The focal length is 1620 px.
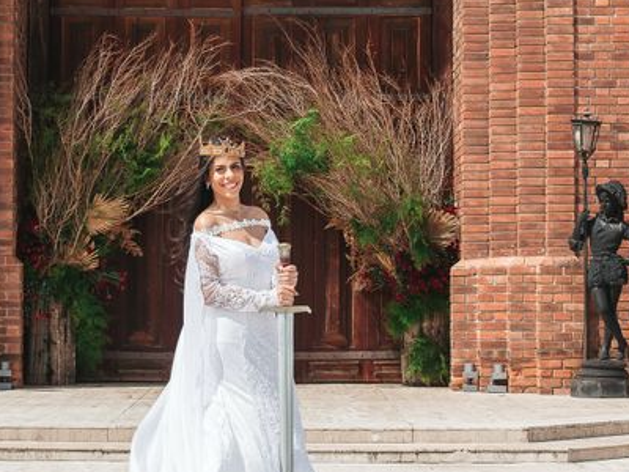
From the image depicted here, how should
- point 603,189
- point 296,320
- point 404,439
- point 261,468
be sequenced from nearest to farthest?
point 261,468
point 404,439
point 603,189
point 296,320

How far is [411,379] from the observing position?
1590 cm

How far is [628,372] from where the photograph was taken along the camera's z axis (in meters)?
14.6

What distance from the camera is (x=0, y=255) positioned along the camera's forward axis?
49.2 ft

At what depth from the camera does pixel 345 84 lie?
53.0ft

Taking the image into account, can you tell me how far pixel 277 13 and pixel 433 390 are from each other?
4.41 meters

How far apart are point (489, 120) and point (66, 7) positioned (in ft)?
15.5

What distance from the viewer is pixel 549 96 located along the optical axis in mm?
14921

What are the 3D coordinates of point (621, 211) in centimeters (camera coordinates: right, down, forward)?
(268, -21, 1425)

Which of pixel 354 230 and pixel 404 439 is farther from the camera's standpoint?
pixel 354 230

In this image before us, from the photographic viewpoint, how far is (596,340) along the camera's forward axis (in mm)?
14703

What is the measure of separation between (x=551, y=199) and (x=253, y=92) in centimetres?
324

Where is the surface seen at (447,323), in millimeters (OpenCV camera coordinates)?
(1294, 851, 15877)

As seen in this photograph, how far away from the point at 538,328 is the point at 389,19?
4086 mm

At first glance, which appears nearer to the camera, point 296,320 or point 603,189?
point 603,189

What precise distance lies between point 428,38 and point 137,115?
10.6 ft

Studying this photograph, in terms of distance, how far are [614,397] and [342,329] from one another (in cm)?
338

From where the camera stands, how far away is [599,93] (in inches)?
590

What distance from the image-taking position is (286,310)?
6.93 m

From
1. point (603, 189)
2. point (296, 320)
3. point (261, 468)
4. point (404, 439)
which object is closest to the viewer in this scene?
point (261, 468)

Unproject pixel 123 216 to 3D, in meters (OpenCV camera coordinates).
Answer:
(-1.84, -0.19, 15.52)

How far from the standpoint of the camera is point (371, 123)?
621 inches
